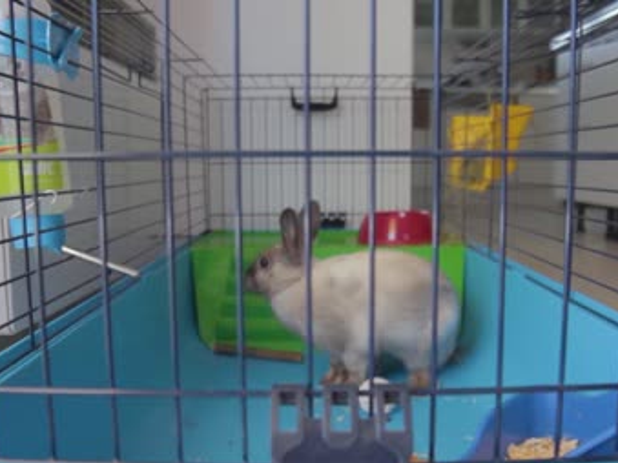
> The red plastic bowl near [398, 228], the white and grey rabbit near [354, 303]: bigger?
The white and grey rabbit.
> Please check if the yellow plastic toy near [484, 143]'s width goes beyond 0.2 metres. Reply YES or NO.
NO.
